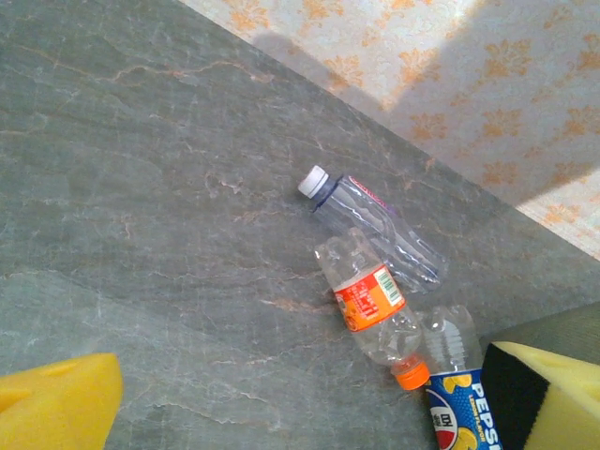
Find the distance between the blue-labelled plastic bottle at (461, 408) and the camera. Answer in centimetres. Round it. Around 33 cm
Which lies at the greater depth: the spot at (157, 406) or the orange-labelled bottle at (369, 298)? The orange-labelled bottle at (369, 298)
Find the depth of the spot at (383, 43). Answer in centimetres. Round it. Around 44 cm
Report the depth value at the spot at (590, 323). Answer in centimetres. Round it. Around 32 cm
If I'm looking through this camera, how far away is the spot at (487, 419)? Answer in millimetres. Around 318 mm
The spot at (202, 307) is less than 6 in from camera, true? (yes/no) No
